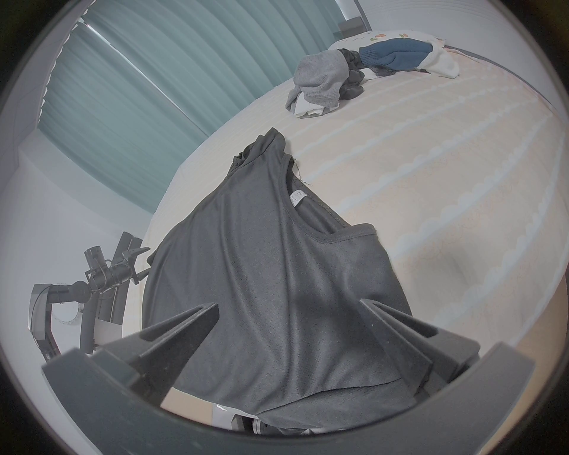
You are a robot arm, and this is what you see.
[request] What's the spatial distance between the surface at (264, 316) and the surface at (389, 339)? Measure in centimetres. Round it. Number only.
[reply] 14
[request] Which lies at the greater depth: the surface at (180, 238) or the surface at (312, 141)?
[reply] surface at (180, 238)
[request] What's the z-distance of the surface at (250, 172) from the camera? Measure in centimetres. Round it. Number only.
[reply] 33
[request] Can you tell me which is farther away, the surface at (264, 316) or the surface at (391, 272)?
[reply] surface at (264, 316)
[request] the camera and the surface at (255, 161) less than 75 cm apart? Write 1 for yes and 0 for no.
[reply] 1
[request] Report the depth value at the surface at (389, 339). Measure in centimetres. Round it. Number only.
[reply] 5
